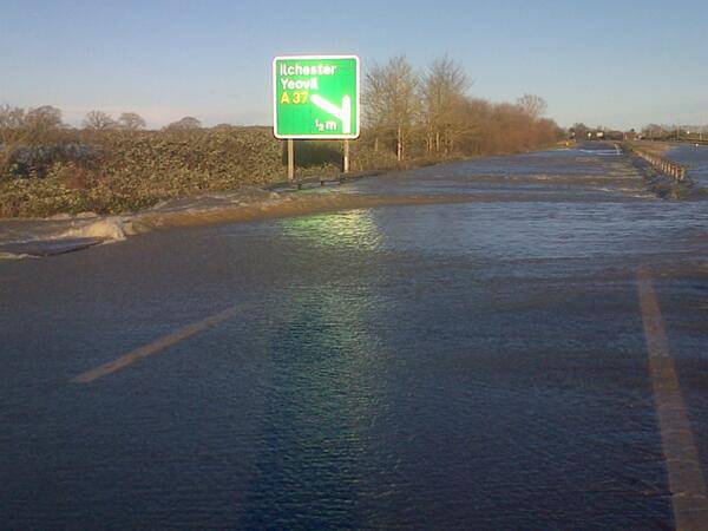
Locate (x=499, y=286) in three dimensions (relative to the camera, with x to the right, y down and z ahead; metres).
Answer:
(1.92, 0.27, 11.93)

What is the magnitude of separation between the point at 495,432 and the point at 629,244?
11118 millimetres

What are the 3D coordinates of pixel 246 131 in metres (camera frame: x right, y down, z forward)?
(-9.23, -11.45, 77.25)

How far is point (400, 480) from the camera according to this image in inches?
206

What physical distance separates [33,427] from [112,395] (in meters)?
0.85

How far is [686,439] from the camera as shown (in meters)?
5.86

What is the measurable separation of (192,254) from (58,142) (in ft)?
81.2

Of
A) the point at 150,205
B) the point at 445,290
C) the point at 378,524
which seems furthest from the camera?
the point at 150,205

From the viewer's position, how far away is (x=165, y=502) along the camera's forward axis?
4.97 metres

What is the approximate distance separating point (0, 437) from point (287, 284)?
21.3 feet

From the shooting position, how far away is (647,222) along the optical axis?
2044 cm

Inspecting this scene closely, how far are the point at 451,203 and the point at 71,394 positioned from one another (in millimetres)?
20689

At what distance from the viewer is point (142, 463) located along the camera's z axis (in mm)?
5562

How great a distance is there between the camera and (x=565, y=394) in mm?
6973

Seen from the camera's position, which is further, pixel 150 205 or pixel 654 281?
pixel 150 205

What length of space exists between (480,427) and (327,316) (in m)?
4.09

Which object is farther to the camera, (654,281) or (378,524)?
(654,281)

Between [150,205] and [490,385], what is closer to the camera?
[490,385]

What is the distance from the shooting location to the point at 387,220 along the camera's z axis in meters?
21.7

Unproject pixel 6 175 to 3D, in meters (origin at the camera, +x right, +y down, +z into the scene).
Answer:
(-11.08, -2.88, 28.83)

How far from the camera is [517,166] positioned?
5688 cm

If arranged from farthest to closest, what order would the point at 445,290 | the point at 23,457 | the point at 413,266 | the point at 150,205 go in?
the point at 150,205 → the point at 413,266 → the point at 445,290 → the point at 23,457

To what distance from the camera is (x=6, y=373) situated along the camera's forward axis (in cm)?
770
